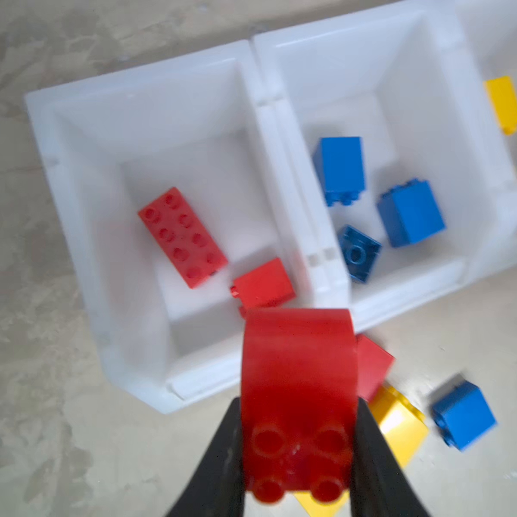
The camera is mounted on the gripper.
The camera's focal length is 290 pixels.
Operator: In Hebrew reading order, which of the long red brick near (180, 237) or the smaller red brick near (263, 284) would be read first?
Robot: the smaller red brick
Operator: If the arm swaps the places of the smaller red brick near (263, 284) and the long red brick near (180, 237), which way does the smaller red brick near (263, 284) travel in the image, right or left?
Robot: left
